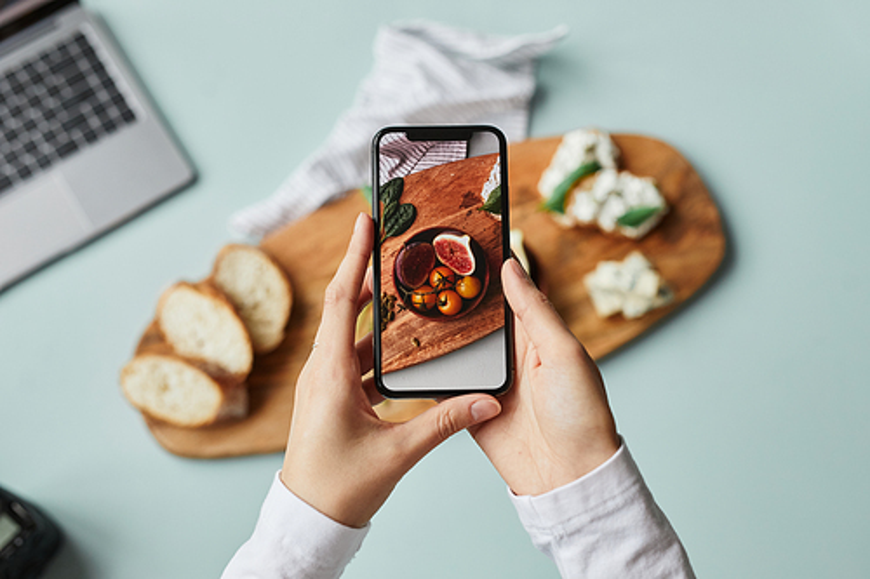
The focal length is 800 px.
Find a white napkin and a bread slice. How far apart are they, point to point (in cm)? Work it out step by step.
White napkin: at (411, 98), depth ≈ 65.8 cm
Bread slice: at (180, 392), depth ≈ 62.0 cm
Difference across the image ≈ 29.5 cm
Depth difference = 65.8 − 62.0 = 3.8 cm
Straight-line distance = √(difference across the image² + depth difference²) = √(29.5² + 3.8²) = 29.7 cm
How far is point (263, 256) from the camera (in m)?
0.63
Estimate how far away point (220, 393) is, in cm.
60.4
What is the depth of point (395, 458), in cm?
42.8
